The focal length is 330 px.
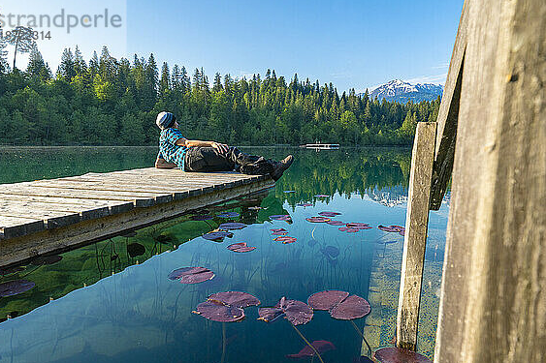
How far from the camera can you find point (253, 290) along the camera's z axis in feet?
7.45

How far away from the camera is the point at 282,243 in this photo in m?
3.47

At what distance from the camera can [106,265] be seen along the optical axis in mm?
2690

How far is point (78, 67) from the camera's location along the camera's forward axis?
5241 cm

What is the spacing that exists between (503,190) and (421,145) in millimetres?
945

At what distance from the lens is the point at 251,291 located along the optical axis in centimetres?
225

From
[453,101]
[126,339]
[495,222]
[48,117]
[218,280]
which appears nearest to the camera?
[495,222]

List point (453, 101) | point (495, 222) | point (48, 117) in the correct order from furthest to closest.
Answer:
point (48, 117)
point (453, 101)
point (495, 222)

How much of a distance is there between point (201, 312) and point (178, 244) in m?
1.53

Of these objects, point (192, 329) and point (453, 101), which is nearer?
point (453, 101)

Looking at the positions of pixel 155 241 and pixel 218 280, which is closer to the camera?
pixel 218 280

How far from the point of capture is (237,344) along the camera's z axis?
164 centimetres

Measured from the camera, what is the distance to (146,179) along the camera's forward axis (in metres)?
5.13

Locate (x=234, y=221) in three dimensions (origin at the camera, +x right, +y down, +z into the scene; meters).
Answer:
(-0.53, 0.54, 4.43)

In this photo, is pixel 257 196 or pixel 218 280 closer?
pixel 218 280

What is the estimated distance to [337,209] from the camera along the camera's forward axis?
5726mm

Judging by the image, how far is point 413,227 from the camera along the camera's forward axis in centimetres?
151

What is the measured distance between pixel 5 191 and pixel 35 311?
2480 mm

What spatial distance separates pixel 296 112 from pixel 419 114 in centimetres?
3152

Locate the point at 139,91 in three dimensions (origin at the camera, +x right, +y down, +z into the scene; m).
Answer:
(-21.54, -14.51, 52.40)

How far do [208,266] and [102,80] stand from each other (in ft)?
183

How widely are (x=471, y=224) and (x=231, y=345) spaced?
4.63 feet

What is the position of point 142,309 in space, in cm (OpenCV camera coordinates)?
(-81, 79, 201)
